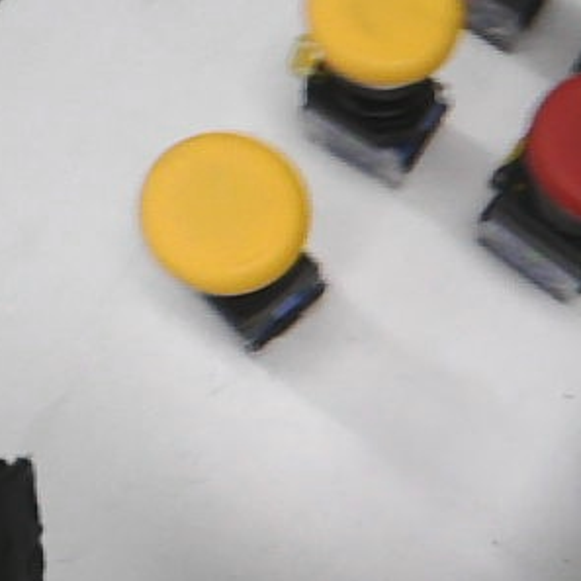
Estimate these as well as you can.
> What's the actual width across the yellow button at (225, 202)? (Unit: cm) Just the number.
3.7
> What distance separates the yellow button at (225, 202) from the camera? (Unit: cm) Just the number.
21.2
